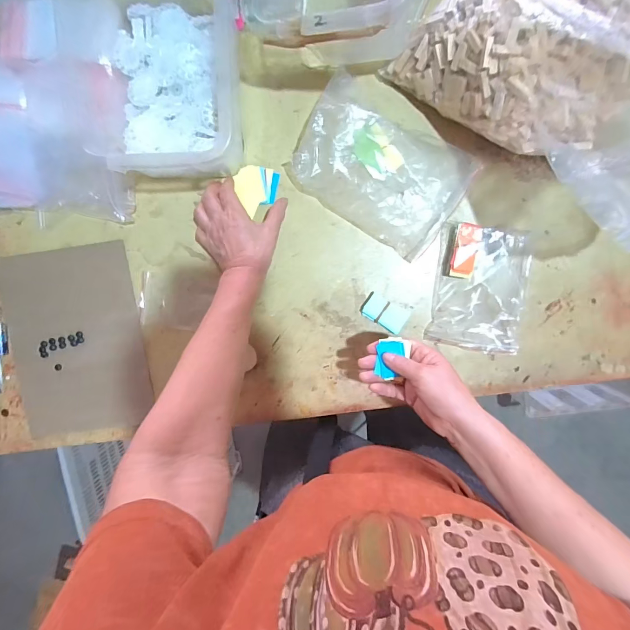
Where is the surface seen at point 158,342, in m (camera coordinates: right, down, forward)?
(-0.236, 0.041, 0.529)

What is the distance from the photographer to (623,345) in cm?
50.5

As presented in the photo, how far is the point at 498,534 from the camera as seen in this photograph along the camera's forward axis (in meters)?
0.262

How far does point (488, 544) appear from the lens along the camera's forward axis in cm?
25.4

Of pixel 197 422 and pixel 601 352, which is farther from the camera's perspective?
pixel 601 352

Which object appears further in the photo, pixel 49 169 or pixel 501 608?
pixel 49 169

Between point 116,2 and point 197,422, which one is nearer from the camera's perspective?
point 197,422

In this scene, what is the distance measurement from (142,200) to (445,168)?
42.9cm

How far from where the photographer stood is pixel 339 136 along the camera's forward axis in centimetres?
47.2

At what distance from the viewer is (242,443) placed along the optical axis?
134.9 cm

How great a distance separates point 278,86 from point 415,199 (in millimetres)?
245

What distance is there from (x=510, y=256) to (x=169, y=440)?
0.459 meters

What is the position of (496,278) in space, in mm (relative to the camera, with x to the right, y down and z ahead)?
(251, -50, 484)

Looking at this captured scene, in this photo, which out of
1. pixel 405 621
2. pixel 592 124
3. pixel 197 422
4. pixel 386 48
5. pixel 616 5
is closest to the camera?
pixel 405 621

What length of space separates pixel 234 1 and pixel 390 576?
62.3 cm

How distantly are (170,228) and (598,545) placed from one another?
1.956 ft

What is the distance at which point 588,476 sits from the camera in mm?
1328

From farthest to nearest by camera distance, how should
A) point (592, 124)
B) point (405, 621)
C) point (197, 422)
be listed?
point (592, 124) > point (197, 422) > point (405, 621)

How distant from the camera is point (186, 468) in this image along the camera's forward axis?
286 mm

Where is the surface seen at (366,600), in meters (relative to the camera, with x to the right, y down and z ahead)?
(0.031, 0.170, 0.208)

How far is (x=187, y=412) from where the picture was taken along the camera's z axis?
1.008 feet

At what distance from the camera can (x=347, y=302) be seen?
51.3 cm

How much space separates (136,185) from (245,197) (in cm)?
16.1
